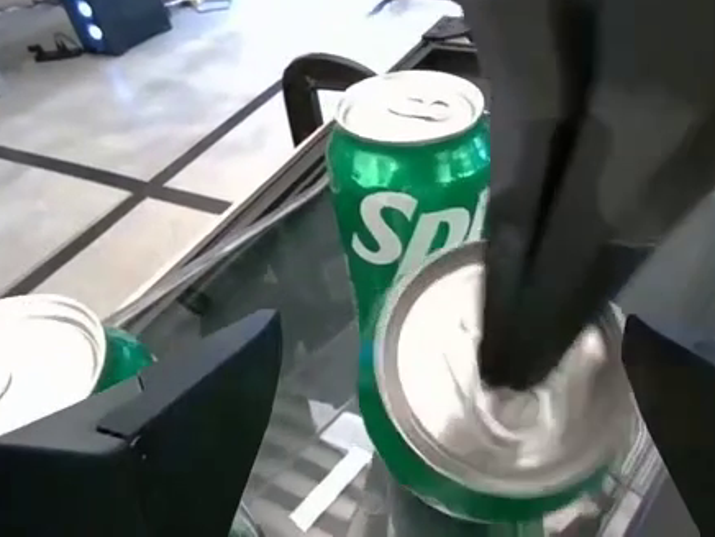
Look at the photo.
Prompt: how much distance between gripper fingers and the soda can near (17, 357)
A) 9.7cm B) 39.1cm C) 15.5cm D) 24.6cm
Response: A

